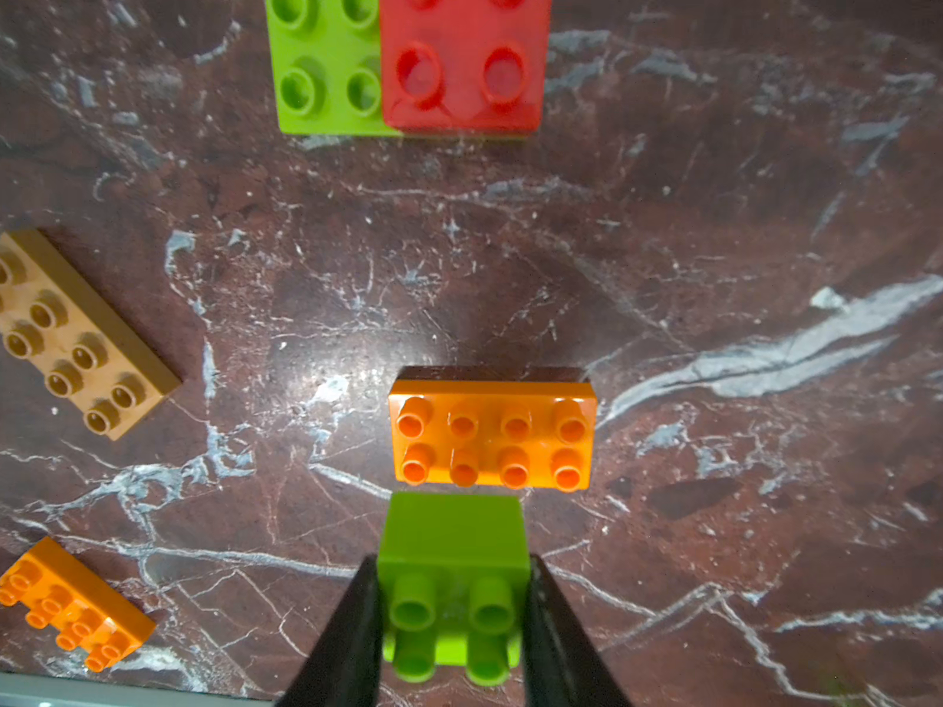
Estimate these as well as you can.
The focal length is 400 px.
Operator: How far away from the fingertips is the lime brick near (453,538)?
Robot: Around 0.014 metres, I'd say.
